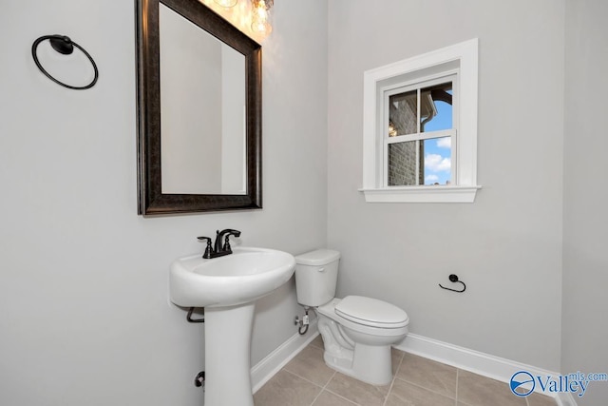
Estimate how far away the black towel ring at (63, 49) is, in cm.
72.8
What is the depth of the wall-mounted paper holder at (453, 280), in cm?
161.8
